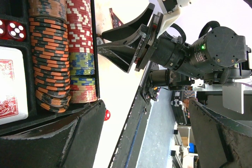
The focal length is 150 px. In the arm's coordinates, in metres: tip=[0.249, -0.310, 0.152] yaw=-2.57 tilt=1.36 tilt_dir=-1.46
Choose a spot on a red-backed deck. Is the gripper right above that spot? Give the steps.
Red-backed deck: pixel (9, 84)
Going straight down, the gripper lands at: (70, 106)
Gap right in the picture ~ -0.067 m
Gap up in the picture ~ 0.017 m
Picture right, in the arm's axes = (cos(yaw), sin(yaw)) = (cos(-2.57), sin(-2.57)) = (-0.841, -0.541)
Picture up, in the arm's axes = (-sin(yaw), cos(yaw)) = (0.541, -0.841)
Move = gap right * picture right + gap up * picture up = -0.067 * (-0.841, -0.541) + 0.017 * (0.541, -0.841) = (0.066, 0.022) m
Goal = tip + move = (0.249, -0.310) + (0.066, 0.022) = (0.315, -0.288) m
Distance to move = sqrt(0.066**2 + 0.022**2) = 0.070 m
Lined up (within 0.02 m)? 0.070 >= 0.02, so no
